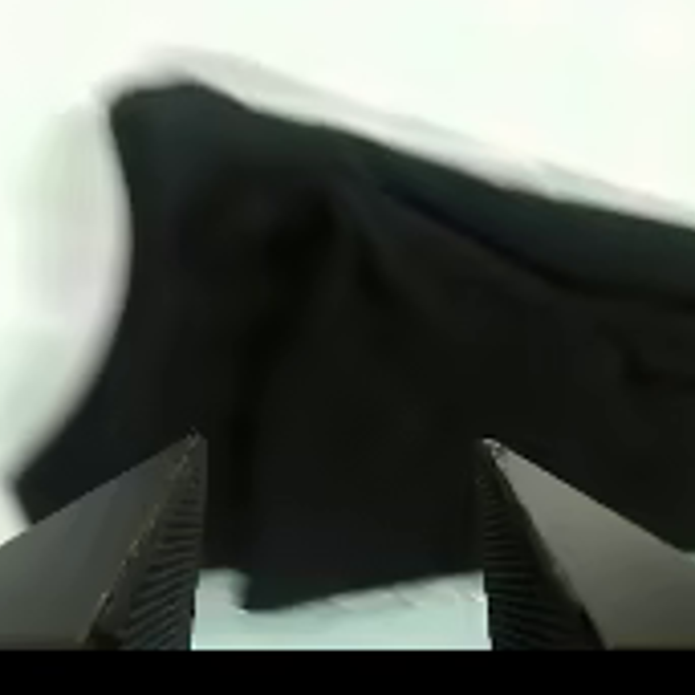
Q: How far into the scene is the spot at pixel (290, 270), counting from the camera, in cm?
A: 37.8cm
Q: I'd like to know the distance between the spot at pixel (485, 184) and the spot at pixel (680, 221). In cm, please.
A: 11.6cm
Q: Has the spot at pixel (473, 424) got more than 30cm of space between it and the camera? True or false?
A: True
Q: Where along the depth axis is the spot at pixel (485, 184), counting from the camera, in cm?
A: 41.8cm
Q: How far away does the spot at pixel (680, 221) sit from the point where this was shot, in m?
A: 0.471m
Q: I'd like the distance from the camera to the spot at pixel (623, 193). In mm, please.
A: 454mm
